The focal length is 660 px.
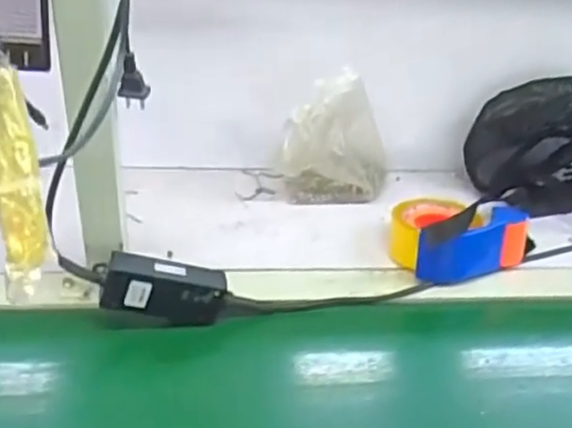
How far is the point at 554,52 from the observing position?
60.22 inches

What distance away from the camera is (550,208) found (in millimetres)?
913

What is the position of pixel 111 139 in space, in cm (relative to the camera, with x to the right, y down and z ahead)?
(-15.7, -6.8, 60.4)

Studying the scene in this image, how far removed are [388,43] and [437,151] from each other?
18.8 cm

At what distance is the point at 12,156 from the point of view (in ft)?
0.669

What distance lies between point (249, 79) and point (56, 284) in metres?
0.561

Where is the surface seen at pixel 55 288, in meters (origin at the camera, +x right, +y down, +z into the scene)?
(-0.240, 0.078, 0.700)

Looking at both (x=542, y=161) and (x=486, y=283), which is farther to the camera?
(x=542, y=161)

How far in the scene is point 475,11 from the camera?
95.1cm

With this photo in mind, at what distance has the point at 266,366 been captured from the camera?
994mm

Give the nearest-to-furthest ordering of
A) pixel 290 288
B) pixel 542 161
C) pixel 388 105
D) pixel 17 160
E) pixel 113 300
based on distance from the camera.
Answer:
1. pixel 17 160
2. pixel 113 300
3. pixel 290 288
4. pixel 542 161
5. pixel 388 105

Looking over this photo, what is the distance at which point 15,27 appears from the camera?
0.525 metres

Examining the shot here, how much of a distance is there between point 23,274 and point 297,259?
573 millimetres

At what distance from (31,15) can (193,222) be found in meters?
0.349

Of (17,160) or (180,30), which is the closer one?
(17,160)

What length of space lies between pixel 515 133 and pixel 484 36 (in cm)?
14.8

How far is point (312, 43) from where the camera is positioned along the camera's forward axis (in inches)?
43.07

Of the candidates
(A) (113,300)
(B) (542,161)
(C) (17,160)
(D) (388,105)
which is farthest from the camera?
(D) (388,105)

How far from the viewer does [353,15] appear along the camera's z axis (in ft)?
3.459

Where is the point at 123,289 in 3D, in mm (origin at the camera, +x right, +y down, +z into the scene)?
(-153, 72, 630)

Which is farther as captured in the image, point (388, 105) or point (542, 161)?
point (388, 105)

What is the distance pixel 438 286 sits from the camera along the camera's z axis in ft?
2.454
